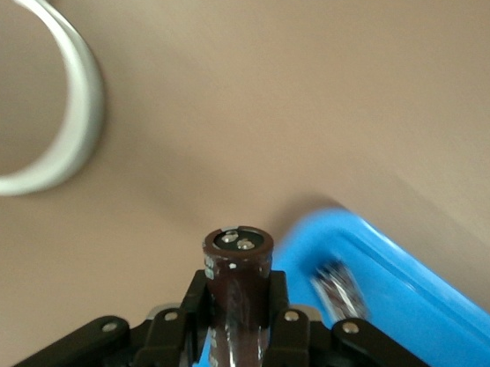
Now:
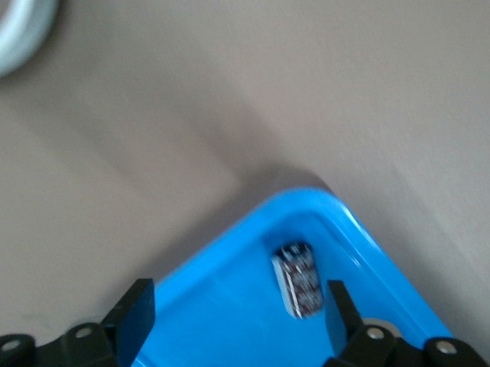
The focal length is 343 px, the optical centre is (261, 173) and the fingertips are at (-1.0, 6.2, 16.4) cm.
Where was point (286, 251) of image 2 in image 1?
[321, 269]
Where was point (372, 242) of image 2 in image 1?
[397, 248]
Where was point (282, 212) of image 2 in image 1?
[309, 236]
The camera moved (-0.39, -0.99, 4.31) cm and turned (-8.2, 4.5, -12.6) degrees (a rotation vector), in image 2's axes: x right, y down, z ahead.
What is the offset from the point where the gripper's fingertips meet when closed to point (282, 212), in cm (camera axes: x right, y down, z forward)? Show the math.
Same point in image 1: (309, 236)
Lens distortion: small
Without the rotation = (309, 236) rotated by (8.2, -4.5, 12.6) degrees = (272, 192)
Shift in y = 192 - 212 = -20 px
Pixels from centre = 192 - 173 = 19 px
Depth = (focal length * move down - pixels from centre * move ahead) / shift = (343 * (-0.99) - 19 * 4.31) / (-20) = (-339.57 - 81.89) / (-20) = -421.46 / (-20) = 21.1 cm
Right of the camera = (x - centre x) * depth / focal length = (282 - 261) * 21.1 / 343 = 1.3 cm
Down from the camera = (y - centre y) * depth / focal length = (212 - 173) * 21.1 / 343 = 2.4 cm
Offset = (right, down, depth) - fingertips = (1.3, 2.4, 21.1) - (-1.0, 6.2, 16.4) = (2.3, -3.8, 4.7) cm
Between the fingers? no
